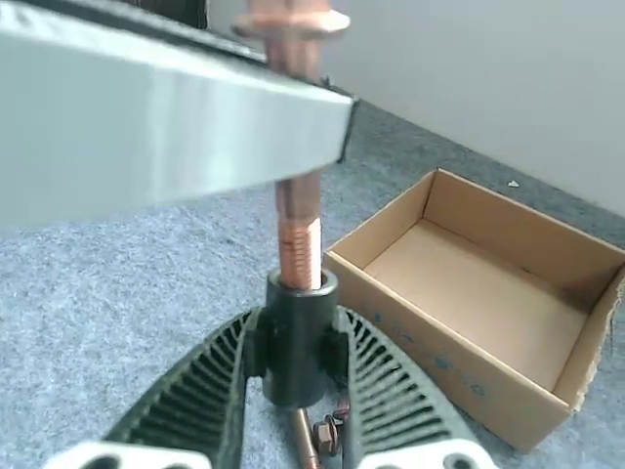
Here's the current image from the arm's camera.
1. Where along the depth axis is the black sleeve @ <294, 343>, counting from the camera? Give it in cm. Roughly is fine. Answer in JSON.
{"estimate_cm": 11}
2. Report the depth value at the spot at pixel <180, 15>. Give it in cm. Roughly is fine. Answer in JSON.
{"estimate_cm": 72}
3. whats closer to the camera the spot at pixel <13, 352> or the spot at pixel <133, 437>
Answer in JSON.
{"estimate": "spot at pixel <133, 437>"}
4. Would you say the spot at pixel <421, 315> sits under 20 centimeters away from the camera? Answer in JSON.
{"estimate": false}
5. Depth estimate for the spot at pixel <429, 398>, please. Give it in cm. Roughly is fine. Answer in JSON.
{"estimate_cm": 9}
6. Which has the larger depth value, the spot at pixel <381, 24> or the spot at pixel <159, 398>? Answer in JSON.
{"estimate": "spot at pixel <381, 24>"}
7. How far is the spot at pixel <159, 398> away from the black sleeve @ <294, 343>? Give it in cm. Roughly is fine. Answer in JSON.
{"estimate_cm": 3}
